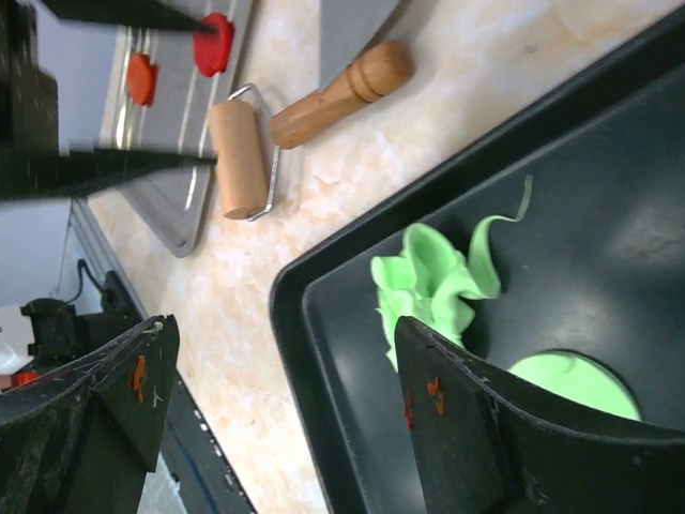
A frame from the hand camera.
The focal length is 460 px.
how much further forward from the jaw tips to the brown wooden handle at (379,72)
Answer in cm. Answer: about 18.5 cm
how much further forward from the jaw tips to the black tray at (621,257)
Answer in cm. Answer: about 5.6 cm
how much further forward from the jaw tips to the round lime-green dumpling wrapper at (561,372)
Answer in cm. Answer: about 2.3 cm
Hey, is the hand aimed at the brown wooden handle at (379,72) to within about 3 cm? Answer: no
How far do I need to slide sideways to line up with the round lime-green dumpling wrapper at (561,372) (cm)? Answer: right by 13.5 cm
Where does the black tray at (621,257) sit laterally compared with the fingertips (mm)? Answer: right by 154 mm
